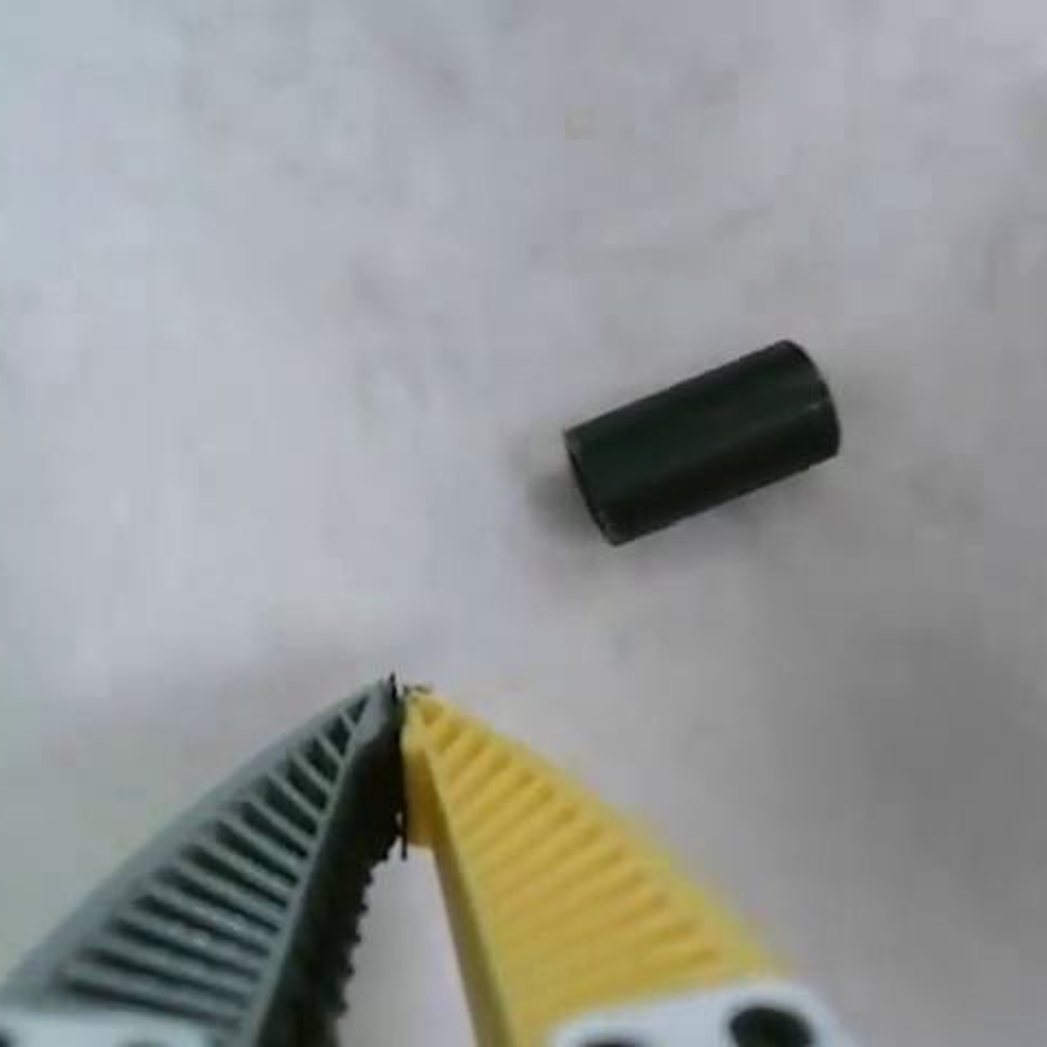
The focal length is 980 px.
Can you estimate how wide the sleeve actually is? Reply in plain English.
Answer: Approximately 0.7 inches.
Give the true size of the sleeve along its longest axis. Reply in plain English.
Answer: It's about 1.4 inches long.
